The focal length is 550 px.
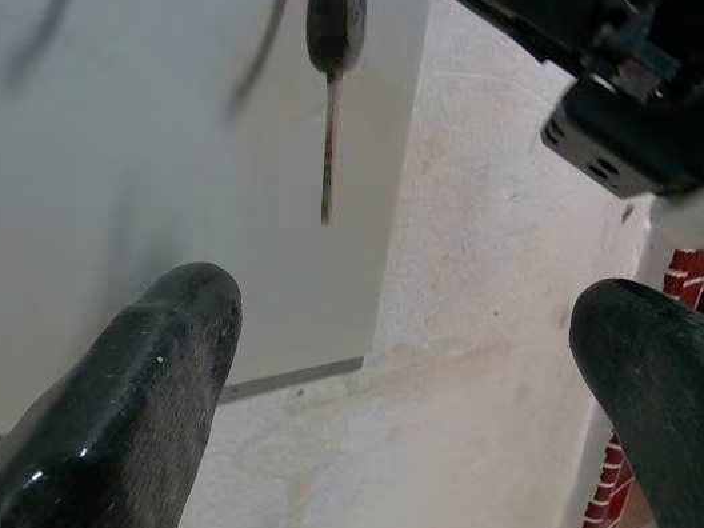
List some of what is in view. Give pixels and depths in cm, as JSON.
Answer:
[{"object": "keys", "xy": [334, 28], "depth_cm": 14.4}]

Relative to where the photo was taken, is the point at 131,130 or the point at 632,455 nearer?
the point at 632,455

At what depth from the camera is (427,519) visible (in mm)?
384

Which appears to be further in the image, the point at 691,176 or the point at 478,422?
the point at 478,422

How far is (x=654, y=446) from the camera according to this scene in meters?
0.076

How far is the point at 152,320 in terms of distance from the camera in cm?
7.4

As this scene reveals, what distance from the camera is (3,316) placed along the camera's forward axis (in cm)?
17.9

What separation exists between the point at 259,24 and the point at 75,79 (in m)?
0.064

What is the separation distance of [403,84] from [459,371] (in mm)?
187

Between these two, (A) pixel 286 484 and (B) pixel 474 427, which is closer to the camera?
(A) pixel 286 484

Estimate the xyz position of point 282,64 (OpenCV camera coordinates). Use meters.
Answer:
(-0.026, -0.075, 0.202)

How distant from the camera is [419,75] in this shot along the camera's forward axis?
244 mm

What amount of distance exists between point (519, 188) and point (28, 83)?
0.822 feet

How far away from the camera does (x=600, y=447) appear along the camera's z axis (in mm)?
489

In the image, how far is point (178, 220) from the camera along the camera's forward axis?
0.200 m

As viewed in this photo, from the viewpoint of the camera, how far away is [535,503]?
1.578ft

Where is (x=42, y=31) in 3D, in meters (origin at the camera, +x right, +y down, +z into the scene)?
(-0.090, -0.067, 0.157)

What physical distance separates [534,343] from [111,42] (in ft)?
1.072
